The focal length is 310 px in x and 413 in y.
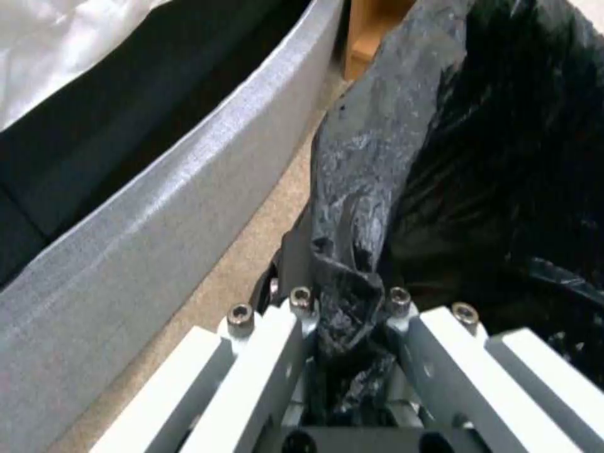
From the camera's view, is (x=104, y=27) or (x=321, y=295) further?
(x=104, y=27)

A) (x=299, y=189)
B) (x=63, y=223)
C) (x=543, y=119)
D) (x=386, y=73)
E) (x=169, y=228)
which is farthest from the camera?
(x=299, y=189)

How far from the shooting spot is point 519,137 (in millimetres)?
174

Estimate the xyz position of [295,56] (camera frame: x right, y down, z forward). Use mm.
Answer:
(-12, -221, 537)

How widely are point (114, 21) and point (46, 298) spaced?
211 millimetres

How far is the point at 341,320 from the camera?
0.099m

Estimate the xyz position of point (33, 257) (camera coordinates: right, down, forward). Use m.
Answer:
(-0.268, 0.024, 0.301)

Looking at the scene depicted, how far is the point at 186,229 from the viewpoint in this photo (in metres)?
0.422

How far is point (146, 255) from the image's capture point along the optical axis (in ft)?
1.241

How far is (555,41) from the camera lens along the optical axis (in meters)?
0.144

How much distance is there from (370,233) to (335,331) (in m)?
0.027

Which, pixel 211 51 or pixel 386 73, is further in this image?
pixel 211 51

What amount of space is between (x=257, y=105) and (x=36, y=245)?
0.298 meters

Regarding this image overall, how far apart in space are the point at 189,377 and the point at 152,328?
42.7 cm

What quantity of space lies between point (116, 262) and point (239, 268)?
0.207 metres

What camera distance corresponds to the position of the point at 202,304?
1.605 feet

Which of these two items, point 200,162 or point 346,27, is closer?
point 200,162

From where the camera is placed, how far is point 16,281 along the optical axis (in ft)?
0.959

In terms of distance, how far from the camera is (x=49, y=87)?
0.238m

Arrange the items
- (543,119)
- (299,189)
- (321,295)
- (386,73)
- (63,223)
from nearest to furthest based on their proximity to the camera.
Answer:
1. (321,295)
2. (386,73)
3. (543,119)
4. (63,223)
5. (299,189)

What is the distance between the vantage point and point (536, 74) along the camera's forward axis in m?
0.155

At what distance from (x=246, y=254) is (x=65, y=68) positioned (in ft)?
1.100

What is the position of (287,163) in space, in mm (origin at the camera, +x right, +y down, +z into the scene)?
(-30, -94, 626)
